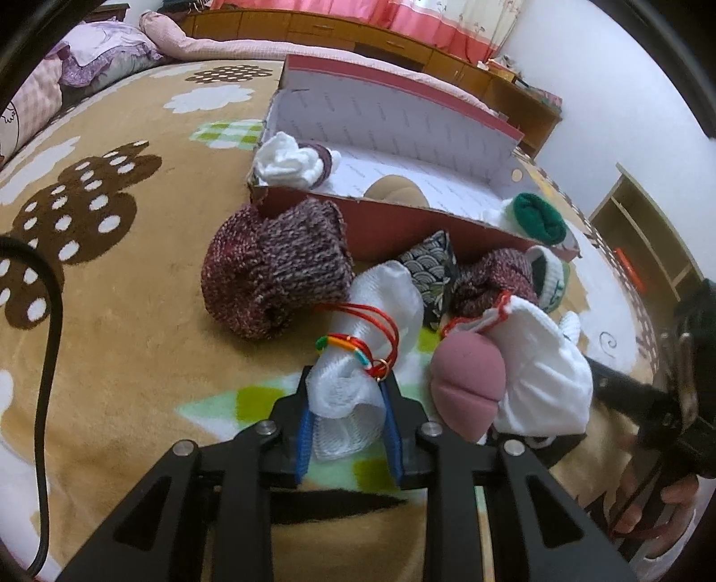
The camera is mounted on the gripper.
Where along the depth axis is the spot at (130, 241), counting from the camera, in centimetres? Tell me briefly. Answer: The distance between the lens and the spot at (130, 241) is 13.0 cm.
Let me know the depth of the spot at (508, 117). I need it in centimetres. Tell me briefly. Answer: The spot at (508, 117) has a depth from the camera of 149.9 cm.
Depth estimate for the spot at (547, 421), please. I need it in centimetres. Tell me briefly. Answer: The spot at (547, 421) sits 9.5 cm from the camera.
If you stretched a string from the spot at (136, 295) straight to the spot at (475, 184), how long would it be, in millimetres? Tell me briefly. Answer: distance from the spot at (136, 295) to the spot at (475, 184) is roughly 347 mm
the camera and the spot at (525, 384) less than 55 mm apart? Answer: Nope
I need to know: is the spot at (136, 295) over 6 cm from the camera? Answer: Yep
